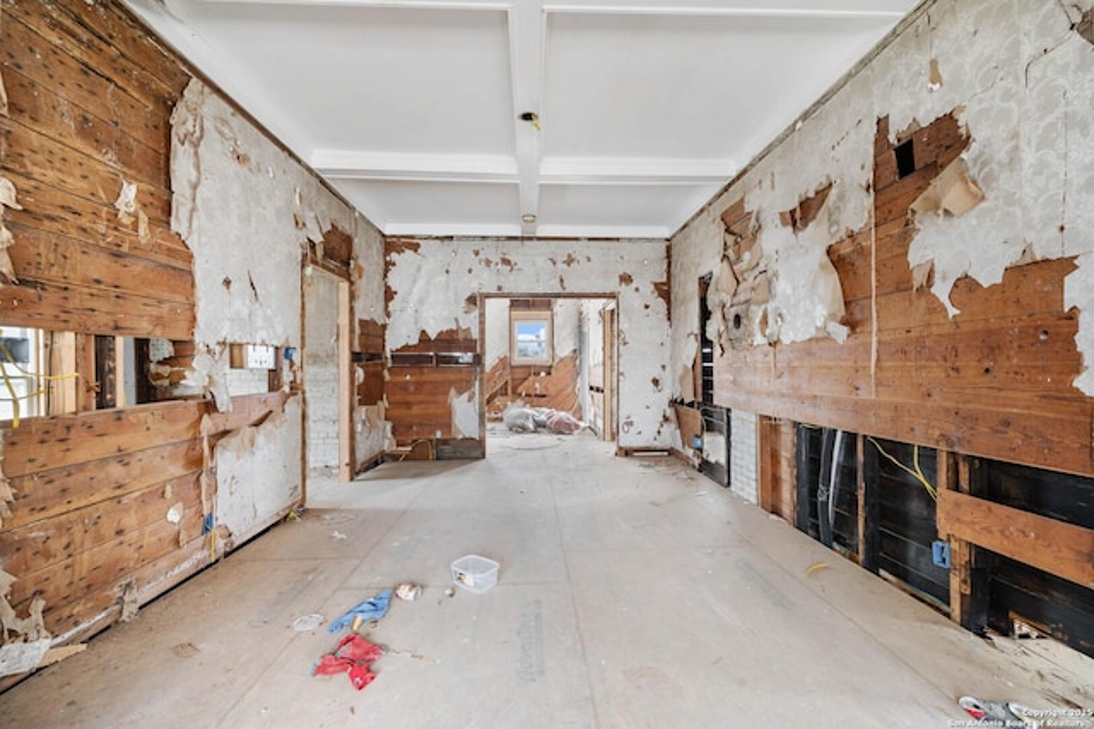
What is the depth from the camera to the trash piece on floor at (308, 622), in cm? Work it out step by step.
Edge pixels: (291, 627), (324, 619)
True span parallel to the image plane ≈ 14.9 cm
Span in pixels = sqrt((324 - 291)^2 + (627 - 619)^2) = 34 px
Focal length ≈ 420 px
Distance = focal length * true span / span in pixels = 420 * 14.9 / 34 = 184.1 cm
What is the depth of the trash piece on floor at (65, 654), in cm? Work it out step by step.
Edge pixels: (38, 665), (87, 644)
True span parallel to the image plane ≈ 20.2 cm
Span in pixels = sqrt((87 - 38)^2 + (665 - 644)^2) = 53 px
Distance = focal length * true span / span in pixels = 420 * 20.2 / 53 = 160.1 cm
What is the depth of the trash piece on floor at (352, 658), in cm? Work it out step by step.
Edge pixels: (319, 657), (376, 676)
True span parallel to the image plane ≈ 22.2 cm
Span in pixels = sqrt((376 - 319)^2 + (676 - 657)^2) = 60 px
Distance = focal length * true span / span in pixels = 420 * 22.2 / 60 = 155.4 cm
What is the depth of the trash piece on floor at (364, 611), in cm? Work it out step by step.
Edge pixels: (329, 631), (392, 598)
True span parallel to the image plane ≈ 32.1 cm
Span in pixels = sqrt((392 - 329)^2 + (631 - 598)^2) = 71 px
Distance = focal length * true span / span in pixels = 420 * 32.1 / 71 = 189.9 cm
